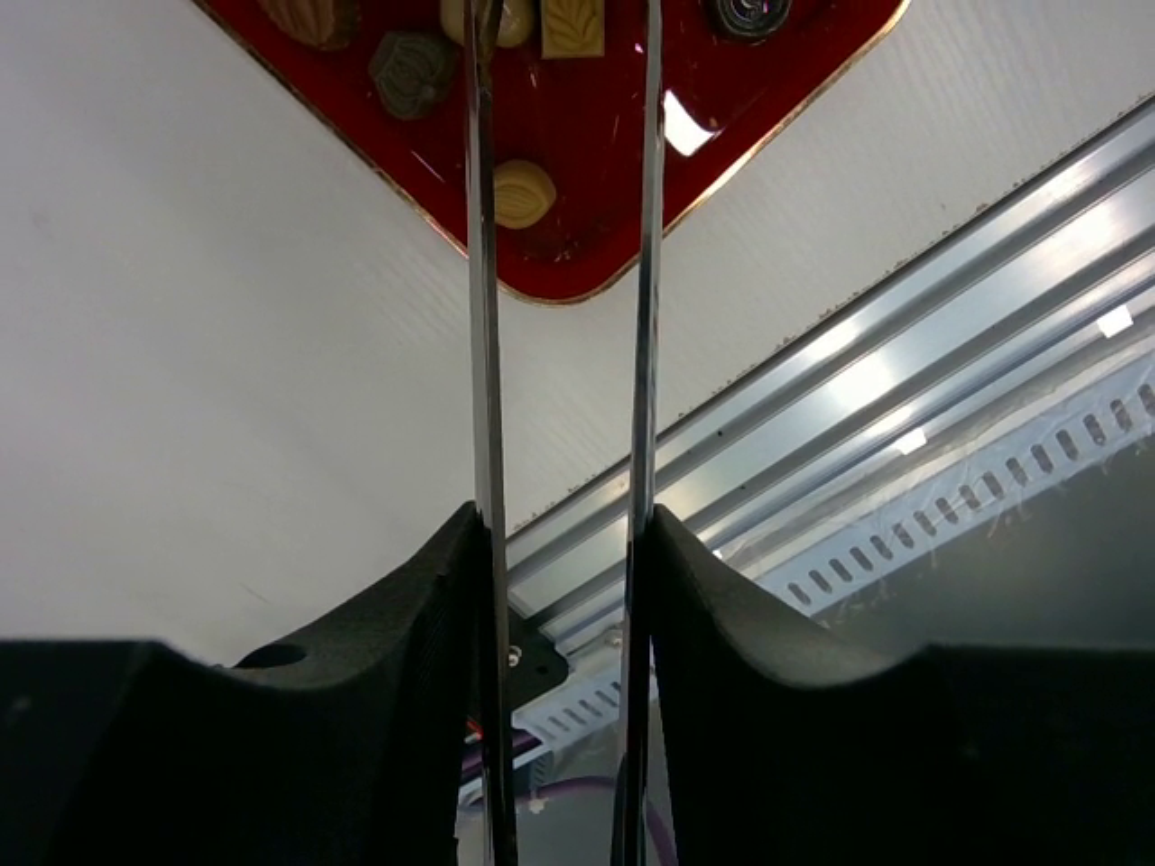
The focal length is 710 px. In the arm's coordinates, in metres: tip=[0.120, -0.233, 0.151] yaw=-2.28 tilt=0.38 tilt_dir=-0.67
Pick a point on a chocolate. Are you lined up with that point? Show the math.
Chocolate: pixel (410, 67)
Going straight down, the gripper lands at: (572, 310)
Error right in the picture ≈ -0.050 m
Error up in the picture ≈ 0.084 m
Picture right, in the arm's axes = (cos(yaw), sin(yaw)) = (cos(-2.28), sin(-2.28)) = (-0.651, -0.759)
Picture up, in the arm's axes = (-sin(yaw), cos(yaw)) = (0.759, -0.651)
Move = error right * picture right + error up * picture up = -0.050 * (-0.651, -0.759) + 0.084 * (0.759, -0.651) = (0.096, -0.017) m
New position = tip + move = (0.120, -0.233) + (0.096, -0.017) = (0.216, -0.250) m
Length of the move = sqrt(0.096^2 + (-0.017)^2) = 0.097 m
Lined up (within 0.02 m)? 0.097 >= 0.02, so no
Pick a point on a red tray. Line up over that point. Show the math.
Red tray: pixel (567, 116)
Going straight down, the gripper lands at: (572, 310)
Error right in the picture ≈ -0.001 m
Error up in the picture ≈ 0.069 m
Picture right, in the arm's axes = (cos(yaw), sin(yaw)) = (cos(-2.28), sin(-2.28)) = (-0.651, -0.759)
Picture up, in the arm's axes = (-sin(yaw), cos(yaw)) = (0.759, -0.651)
Move = error right * picture right + error up * picture up = -0.001 * (-0.651, -0.759) + 0.069 * (0.759, -0.651) = (0.053, -0.044) m
New position = tip + move = (0.120, -0.233) + (0.053, -0.044) = (0.173, -0.277) m
Length of the move = sqrt(0.053^2 + (-0.044)^2) = 0.069 m
Lined up before moving (within 0.02 m)? 0.069 >= 0.02, so no
